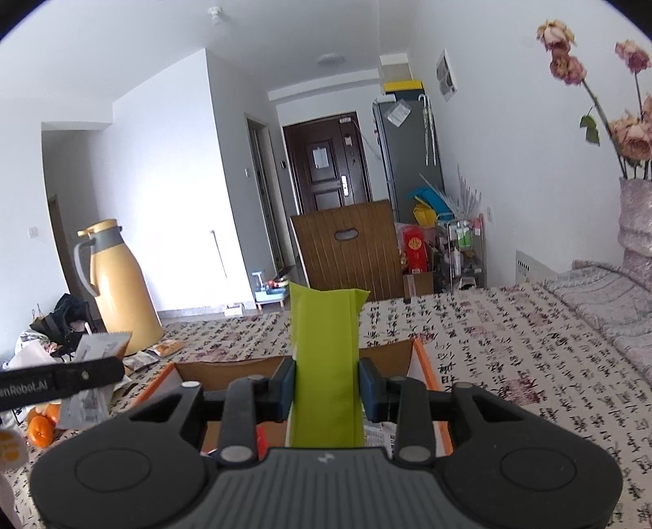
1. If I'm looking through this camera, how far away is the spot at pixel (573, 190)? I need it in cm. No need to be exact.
Somewhere near 73 cm.
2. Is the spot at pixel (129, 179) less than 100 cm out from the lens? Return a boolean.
false
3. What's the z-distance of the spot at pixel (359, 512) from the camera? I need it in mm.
Looks like 41 mm.
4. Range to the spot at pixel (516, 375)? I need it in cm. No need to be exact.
Around 32 cm.
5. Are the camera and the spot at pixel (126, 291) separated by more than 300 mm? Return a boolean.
true
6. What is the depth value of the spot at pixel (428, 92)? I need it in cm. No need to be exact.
Depth: 234 cm.
